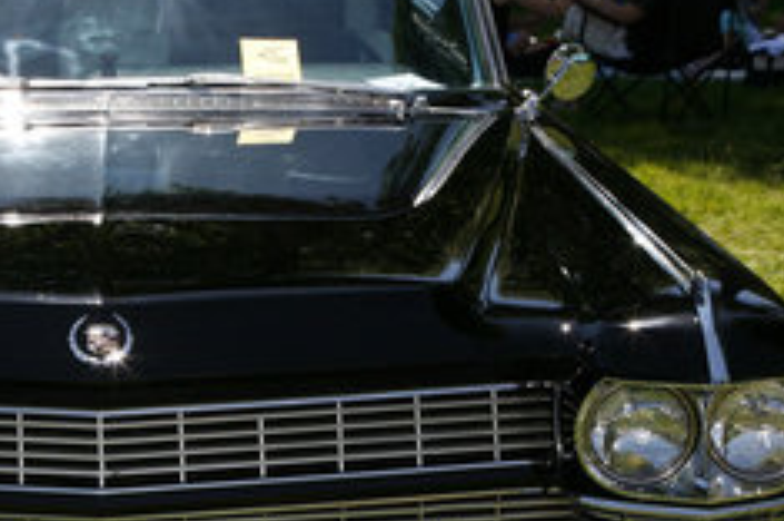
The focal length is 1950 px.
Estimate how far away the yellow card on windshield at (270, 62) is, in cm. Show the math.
Endpoints: (239, 59), (301, 59)
Actual span ≈ 14.1 cm
Apparent span = 301 - 239 = 62 px
Distance from the camera = focal length × actual span / apparent span = 1950 × 14.1 / 62 = 443.5 cm
